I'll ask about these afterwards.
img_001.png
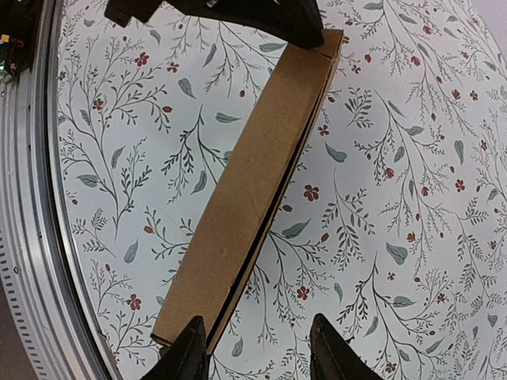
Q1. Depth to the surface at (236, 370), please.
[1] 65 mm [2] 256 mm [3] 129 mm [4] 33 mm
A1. [2]

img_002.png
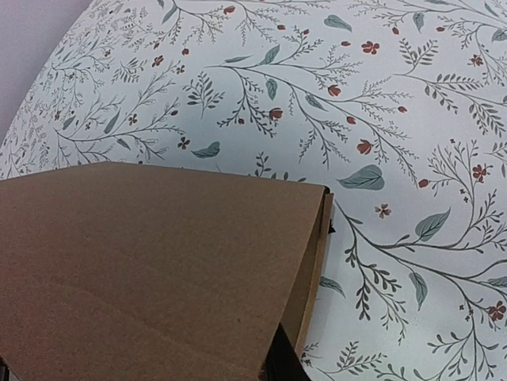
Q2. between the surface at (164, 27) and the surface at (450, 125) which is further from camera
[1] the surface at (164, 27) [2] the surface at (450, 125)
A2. [1]

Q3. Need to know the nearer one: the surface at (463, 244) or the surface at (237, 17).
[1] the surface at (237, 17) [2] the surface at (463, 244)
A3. [2]

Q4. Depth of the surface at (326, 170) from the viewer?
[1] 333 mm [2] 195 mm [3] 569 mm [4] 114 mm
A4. [2]

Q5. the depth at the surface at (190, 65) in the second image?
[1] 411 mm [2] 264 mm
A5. [2]

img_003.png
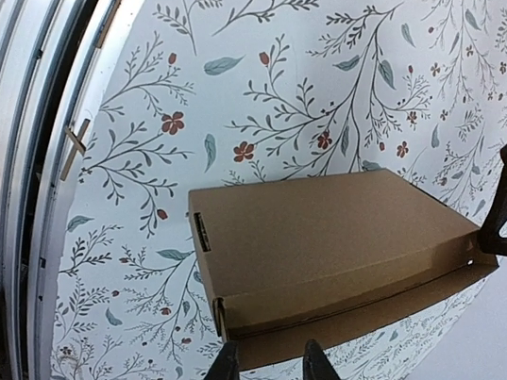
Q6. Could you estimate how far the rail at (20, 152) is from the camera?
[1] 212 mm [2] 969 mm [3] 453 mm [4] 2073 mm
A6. [1]

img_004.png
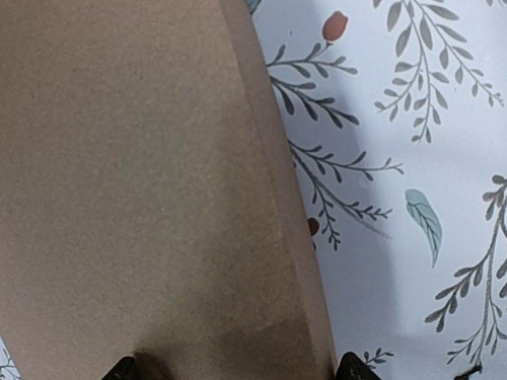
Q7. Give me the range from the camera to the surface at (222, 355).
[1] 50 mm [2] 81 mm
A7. [2]

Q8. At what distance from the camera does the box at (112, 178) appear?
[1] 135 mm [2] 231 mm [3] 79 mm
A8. [3]

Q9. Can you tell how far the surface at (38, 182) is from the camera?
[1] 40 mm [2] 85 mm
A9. [2]

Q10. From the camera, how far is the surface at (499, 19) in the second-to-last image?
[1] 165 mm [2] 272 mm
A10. [2]

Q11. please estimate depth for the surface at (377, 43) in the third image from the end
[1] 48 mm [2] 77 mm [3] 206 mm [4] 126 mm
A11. [3]

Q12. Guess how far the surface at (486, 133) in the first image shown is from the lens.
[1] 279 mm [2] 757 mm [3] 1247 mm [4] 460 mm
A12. [1]

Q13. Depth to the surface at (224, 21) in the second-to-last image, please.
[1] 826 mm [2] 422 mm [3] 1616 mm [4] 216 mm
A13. [4]

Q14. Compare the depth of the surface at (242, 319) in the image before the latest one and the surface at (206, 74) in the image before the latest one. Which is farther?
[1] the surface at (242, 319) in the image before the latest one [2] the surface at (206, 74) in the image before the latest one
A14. [2]

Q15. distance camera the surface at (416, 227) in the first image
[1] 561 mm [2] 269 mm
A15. [2]

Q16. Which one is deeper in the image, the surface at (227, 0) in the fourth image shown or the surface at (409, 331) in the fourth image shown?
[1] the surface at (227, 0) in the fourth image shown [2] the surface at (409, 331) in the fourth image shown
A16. [2]

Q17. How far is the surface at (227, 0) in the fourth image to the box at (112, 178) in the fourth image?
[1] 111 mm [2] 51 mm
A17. [2]

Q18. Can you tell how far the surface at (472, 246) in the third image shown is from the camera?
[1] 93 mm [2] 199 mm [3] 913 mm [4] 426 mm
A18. [2]

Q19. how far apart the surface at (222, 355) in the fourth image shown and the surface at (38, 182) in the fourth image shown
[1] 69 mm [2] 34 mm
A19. [1]

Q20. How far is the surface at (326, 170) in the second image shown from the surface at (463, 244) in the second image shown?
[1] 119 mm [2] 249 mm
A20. [1]

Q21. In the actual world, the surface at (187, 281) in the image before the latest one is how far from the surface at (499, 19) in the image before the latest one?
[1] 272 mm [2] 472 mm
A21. [2]

